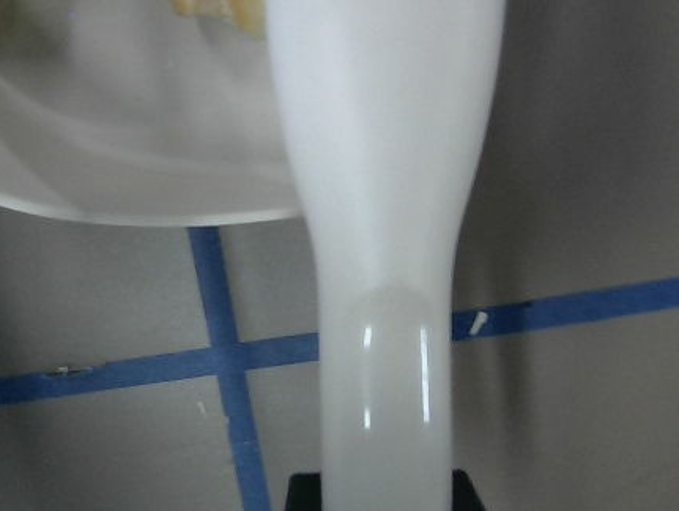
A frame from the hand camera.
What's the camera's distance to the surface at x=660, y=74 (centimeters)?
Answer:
21.5 cm
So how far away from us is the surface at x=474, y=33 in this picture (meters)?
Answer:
0.114 m
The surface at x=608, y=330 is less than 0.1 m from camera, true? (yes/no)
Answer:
no
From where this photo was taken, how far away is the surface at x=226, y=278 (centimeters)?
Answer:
23.6 cm
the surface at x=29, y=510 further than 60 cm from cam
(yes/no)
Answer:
no
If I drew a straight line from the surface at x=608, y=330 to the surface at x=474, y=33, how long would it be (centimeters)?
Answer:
14.7 cm
